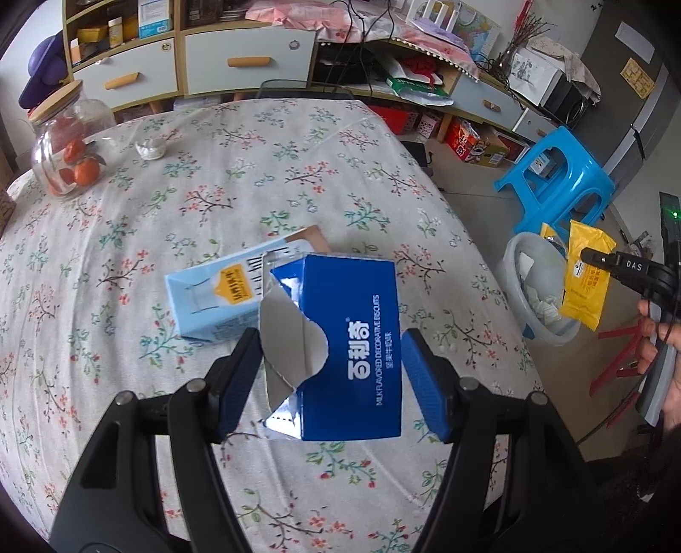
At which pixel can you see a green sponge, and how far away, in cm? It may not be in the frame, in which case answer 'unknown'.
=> unknown
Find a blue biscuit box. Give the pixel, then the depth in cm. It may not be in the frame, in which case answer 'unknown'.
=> [349, 345], 10.8 cm
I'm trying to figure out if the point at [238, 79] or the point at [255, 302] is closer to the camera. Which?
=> point at [255, 302]
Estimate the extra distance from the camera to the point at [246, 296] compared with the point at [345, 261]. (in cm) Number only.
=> 3.2
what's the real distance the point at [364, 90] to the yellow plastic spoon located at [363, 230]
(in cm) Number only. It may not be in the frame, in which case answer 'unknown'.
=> unknown
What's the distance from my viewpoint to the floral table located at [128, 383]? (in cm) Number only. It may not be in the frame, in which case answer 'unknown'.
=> 13.7
